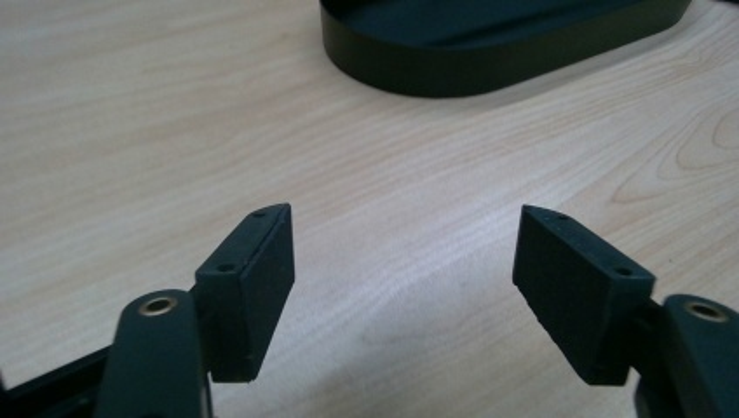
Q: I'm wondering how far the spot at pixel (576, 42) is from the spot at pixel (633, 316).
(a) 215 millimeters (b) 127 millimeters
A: a
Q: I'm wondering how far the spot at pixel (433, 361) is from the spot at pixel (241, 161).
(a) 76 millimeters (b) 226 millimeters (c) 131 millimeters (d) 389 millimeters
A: c
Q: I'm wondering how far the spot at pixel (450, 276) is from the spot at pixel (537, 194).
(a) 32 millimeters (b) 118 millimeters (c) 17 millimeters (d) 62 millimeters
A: d
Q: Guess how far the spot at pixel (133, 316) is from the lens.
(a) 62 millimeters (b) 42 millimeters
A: a
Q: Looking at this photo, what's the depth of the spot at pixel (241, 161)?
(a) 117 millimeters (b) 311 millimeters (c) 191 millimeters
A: c
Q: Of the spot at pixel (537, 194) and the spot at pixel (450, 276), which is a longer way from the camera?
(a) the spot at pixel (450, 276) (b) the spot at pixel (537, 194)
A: b
